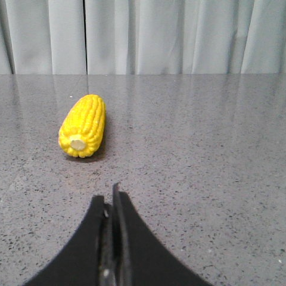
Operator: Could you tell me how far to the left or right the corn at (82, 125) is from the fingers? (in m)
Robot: left 0.03
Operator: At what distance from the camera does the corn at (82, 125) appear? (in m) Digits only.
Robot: 0.33
